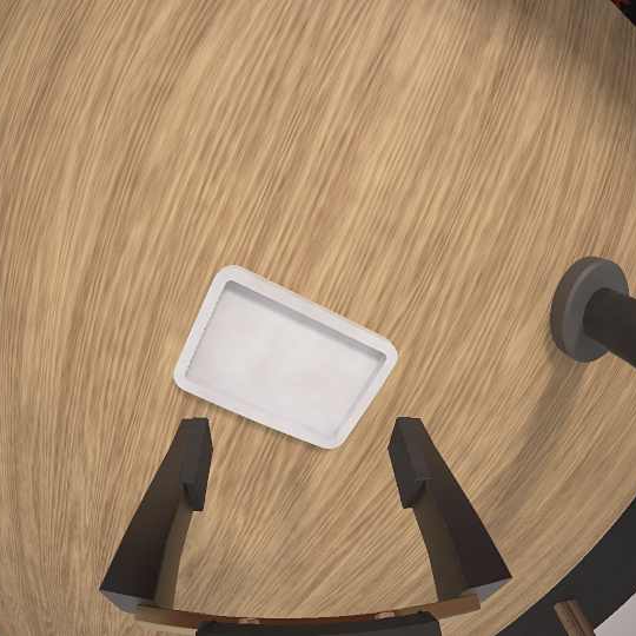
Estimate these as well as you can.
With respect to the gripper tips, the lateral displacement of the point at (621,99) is 29 cm to the right.
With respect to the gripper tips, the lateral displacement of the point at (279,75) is 1 cm to the left.
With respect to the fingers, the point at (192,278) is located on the left.
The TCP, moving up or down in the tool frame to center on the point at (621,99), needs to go 19 cm up.
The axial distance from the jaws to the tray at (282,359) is 10 cm.
